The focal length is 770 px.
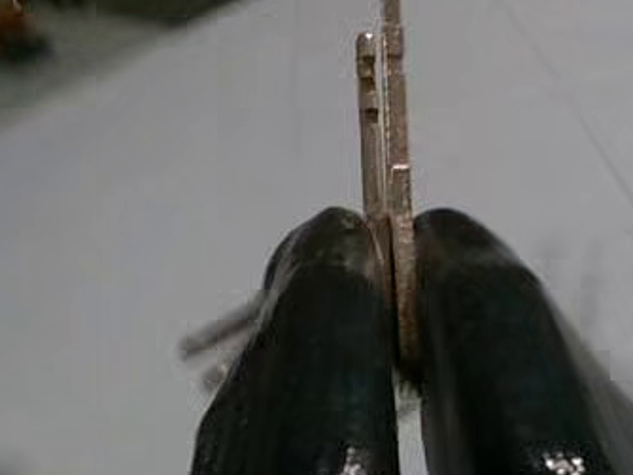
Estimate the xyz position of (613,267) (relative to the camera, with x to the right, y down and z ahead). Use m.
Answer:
(0.080, 0.008, 0.205)

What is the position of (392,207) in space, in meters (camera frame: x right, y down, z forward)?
(0.010, -0.004, 0.096)

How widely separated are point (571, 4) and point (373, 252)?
1.053 ft

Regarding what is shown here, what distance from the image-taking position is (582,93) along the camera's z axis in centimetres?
28.8

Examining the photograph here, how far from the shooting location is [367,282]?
7.9 centimetres

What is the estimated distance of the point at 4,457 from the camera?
0.19 meters

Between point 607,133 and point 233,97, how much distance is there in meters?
0.17

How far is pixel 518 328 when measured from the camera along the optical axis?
0.226 feet

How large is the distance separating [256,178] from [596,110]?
0.417 ft

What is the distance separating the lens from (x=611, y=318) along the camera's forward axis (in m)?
0.19

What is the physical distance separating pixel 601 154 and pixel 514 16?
139mm

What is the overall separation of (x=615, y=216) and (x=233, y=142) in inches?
5.96

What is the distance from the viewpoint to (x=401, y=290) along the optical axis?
3.50 inches

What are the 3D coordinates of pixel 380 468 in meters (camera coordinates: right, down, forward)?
(0.005, 0.018, 0.061)

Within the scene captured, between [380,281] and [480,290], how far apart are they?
13 mm

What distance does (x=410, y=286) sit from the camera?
0.09 m

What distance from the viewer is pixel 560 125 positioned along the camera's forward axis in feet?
0.89

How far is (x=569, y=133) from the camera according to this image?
26.6 centimetres
